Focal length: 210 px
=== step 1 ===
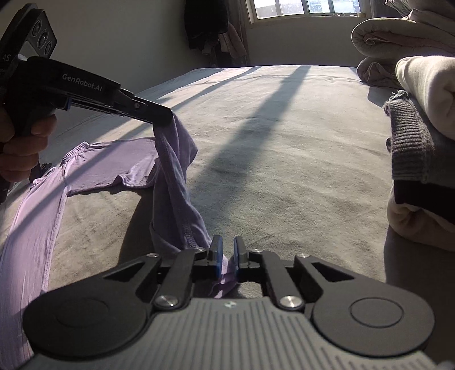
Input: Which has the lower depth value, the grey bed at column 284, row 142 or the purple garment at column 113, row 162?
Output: the grey bed
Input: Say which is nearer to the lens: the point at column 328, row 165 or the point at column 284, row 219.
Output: the point at column 284, row 219
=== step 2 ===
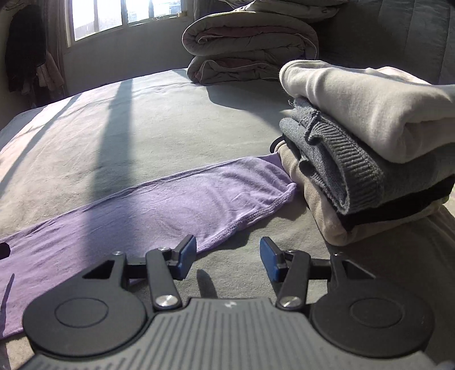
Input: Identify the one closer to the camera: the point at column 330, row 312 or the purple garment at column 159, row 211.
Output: the point at column 330, row 312
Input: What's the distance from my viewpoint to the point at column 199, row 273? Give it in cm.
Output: 16.5 cm
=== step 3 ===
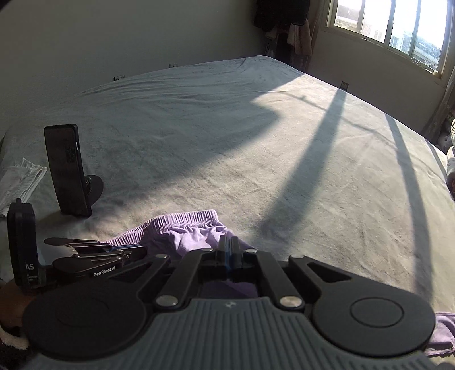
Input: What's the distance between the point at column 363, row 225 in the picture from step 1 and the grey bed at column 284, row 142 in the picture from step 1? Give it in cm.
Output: 17.4 cm
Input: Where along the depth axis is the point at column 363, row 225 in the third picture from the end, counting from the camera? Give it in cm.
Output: 15.2 cm
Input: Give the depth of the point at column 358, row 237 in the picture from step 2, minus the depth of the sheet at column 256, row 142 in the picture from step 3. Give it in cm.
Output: -33.0 cm
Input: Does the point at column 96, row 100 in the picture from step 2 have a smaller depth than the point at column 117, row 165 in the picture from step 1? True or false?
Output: false
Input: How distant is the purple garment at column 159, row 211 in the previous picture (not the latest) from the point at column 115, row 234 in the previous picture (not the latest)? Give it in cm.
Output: 5.5 cm
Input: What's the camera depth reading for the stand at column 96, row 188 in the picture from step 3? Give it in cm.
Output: 35.2 cm
